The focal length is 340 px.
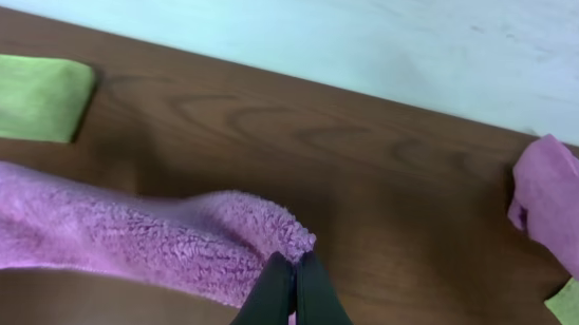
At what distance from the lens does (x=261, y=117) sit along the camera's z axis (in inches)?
20.02

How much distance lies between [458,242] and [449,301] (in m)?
0.076

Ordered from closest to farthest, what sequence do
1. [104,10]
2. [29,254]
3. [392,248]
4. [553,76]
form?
1. [29,254]
2. [392,248]
3. [553,76]
4. [104,10]

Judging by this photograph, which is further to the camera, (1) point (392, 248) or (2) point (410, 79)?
(2) point (410, 79)

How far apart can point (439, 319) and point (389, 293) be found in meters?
0.061

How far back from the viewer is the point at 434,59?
48.8cm

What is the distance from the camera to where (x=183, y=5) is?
0.511 m

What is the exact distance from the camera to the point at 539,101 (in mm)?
502

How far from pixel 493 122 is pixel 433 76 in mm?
128

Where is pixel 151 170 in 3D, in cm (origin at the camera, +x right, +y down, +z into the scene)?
(-18.3, 1.0, 45.7)

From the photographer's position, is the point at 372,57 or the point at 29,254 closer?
the point at 29,254

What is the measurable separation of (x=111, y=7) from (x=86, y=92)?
159 millimetres

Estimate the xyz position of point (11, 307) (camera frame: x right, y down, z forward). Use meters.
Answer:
(-0.299, 0.156, 0.371)

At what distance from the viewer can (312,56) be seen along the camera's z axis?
0.532m

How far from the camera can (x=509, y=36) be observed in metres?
0.434

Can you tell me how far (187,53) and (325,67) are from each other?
22.7 cm

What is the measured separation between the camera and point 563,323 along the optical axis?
40.0 cm

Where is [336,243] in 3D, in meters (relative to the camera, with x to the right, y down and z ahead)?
(0.059, 0.100, 0.428)

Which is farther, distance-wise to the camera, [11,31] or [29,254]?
[11,31]

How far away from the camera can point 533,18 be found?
0.409 m

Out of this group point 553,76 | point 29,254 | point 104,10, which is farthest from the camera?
point 104,10

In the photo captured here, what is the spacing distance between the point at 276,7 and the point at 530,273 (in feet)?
1.589

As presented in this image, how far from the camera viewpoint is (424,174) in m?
0.482
